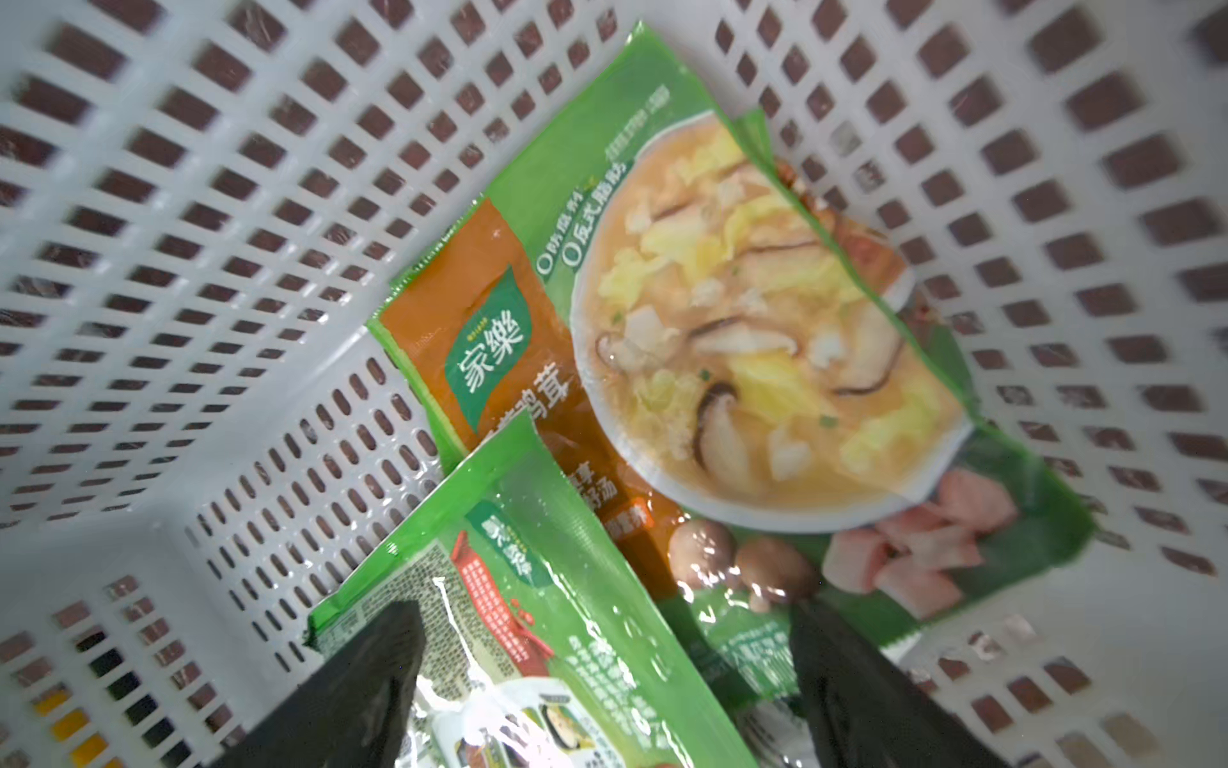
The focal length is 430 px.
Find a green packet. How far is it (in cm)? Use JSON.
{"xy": [641, 299], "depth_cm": 11.3}
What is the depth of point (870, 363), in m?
0.093
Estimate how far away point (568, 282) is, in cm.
12.4
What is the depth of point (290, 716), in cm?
6.5
